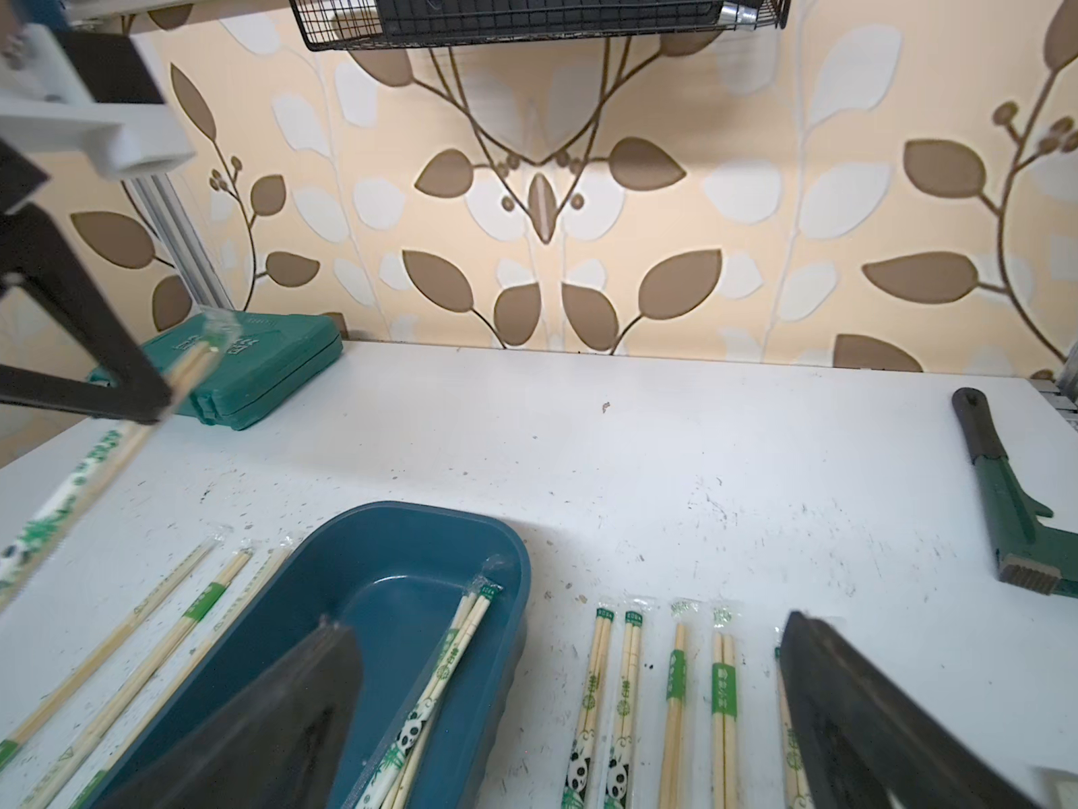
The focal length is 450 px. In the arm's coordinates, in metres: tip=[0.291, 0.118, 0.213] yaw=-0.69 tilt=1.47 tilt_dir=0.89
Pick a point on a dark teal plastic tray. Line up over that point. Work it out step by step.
Dark teal plastic tray: at (382, 568)
Where the gripper would land: below the picture
Offset right in the picture ≈ -0.159 m
Offset up in the picture ≈ 0.174 m
Picture right, in the arm's axes = (cos(yaw), sin(yaw)) = (cos(-0.69), sin(-0.69)) = (0.771, -0.637)
Picture up, in the arm's axes = (-sin(yaw), cos(yaw)) = (0.637, 0.771)
Move = offset right × picture right + offset up × picture up = -0.159 × (0.771, -0.637) + 0.174 × (0.637, 0.771) = (-0.012, 0.235) m
Goal = tip + move = (0.291, 0.118) + (-0.012, 0.235) = (0.279, 0.353) m
Distance to move = √((-0.012)² + 0.235²) = 0.235 m
Lined up before the move (within 0.02 m)? 0.235 ≥ 0.02, so no
